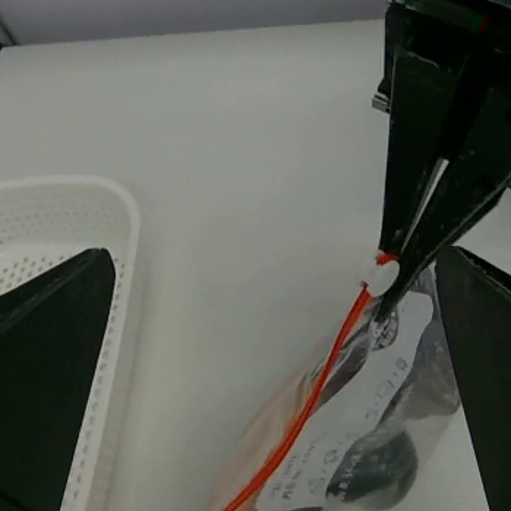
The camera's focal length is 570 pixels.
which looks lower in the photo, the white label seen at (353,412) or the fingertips the white label seen at (353,412)
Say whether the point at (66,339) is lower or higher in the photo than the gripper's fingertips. lower
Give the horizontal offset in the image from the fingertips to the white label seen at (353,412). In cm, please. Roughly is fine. 4 centimeters right
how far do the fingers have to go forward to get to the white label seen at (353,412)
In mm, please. 17 millimeters
